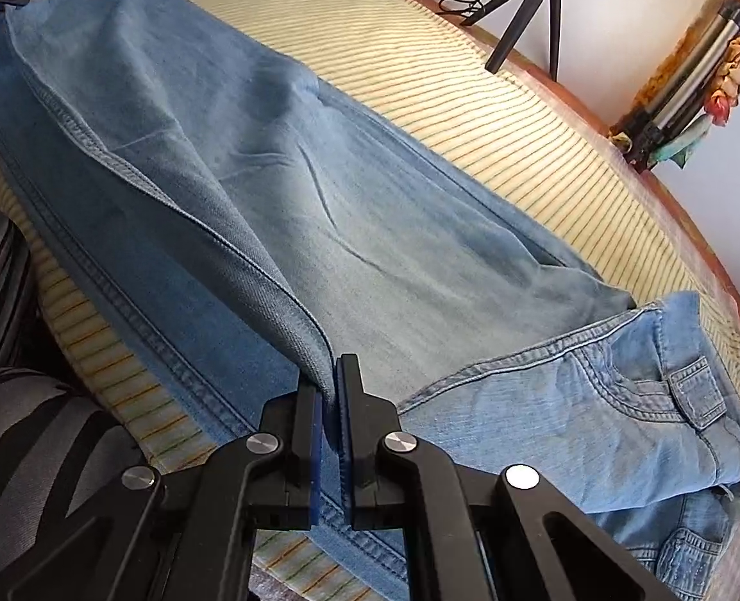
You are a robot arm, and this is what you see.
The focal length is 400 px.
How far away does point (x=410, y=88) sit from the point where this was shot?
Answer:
12.7 in
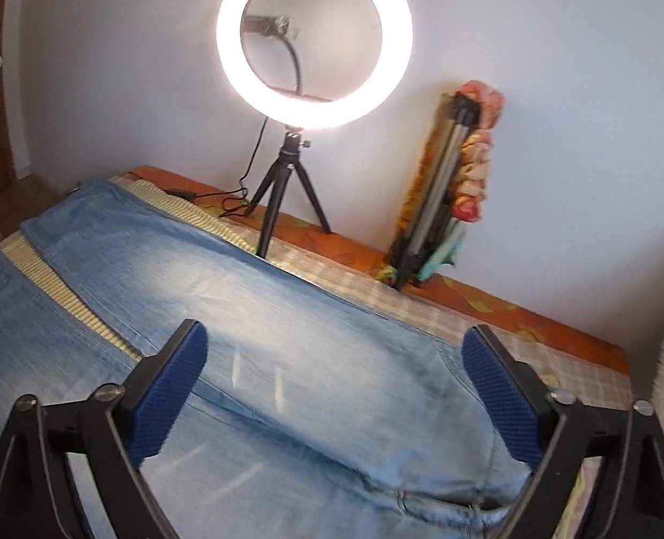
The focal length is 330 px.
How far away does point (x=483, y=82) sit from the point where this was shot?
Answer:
14.0 in
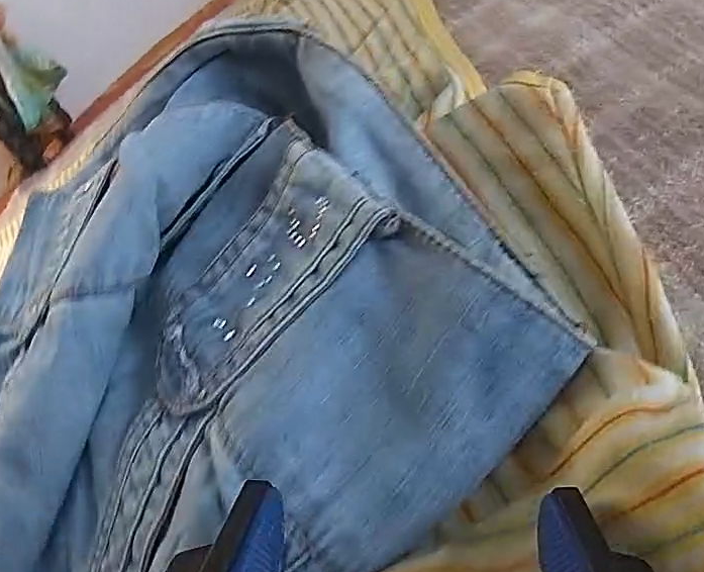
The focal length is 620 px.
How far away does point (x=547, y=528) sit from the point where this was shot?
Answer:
4.0 in
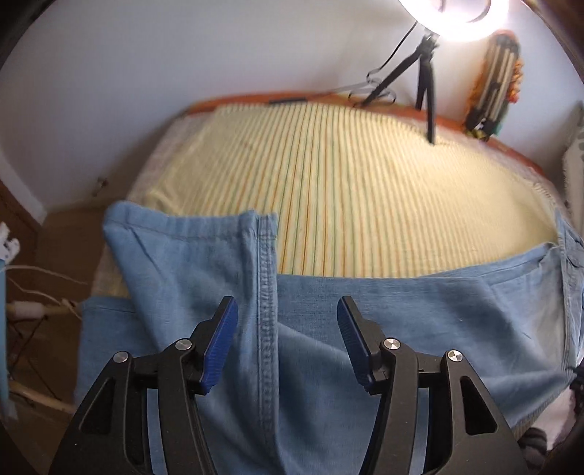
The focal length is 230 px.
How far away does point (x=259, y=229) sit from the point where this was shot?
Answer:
8.0 in
